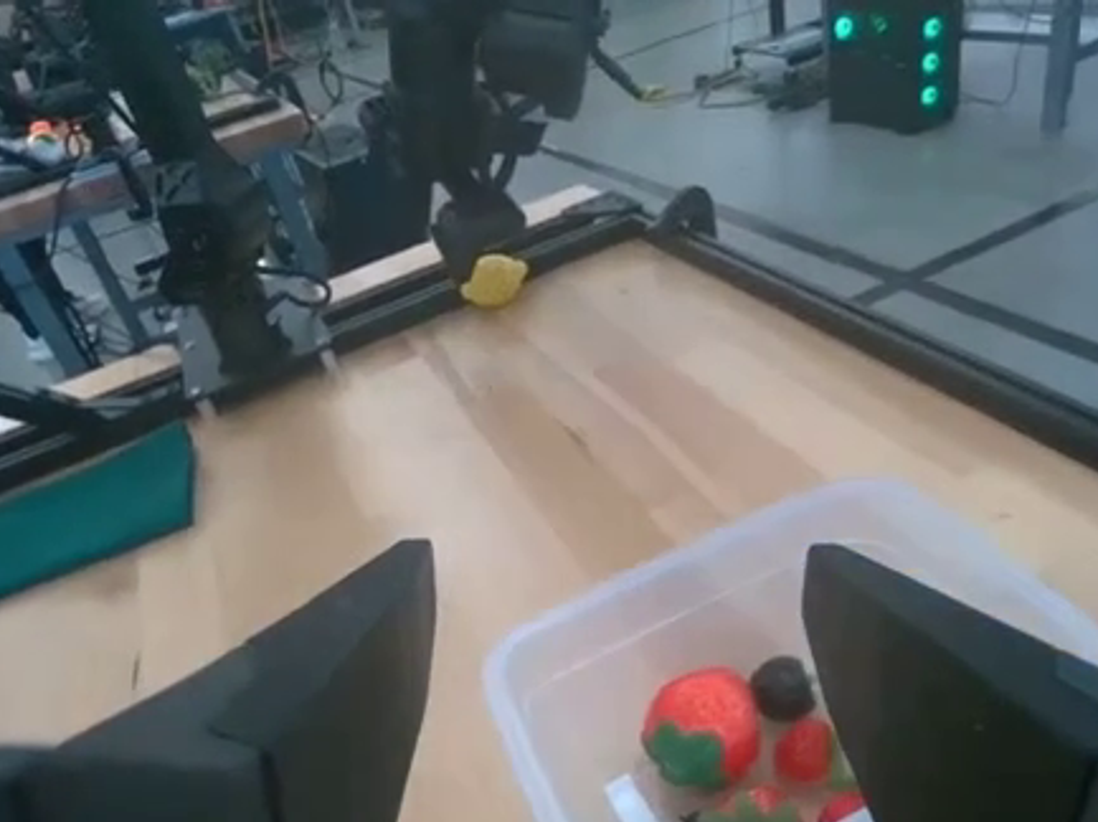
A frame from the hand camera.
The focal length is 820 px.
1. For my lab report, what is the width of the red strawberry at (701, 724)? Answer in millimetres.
around 44 mm
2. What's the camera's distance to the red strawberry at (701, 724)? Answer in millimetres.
around 303 mm
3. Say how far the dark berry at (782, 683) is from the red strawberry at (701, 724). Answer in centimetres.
around 5.0 cm
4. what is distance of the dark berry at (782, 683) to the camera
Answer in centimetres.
around 33.5 cm
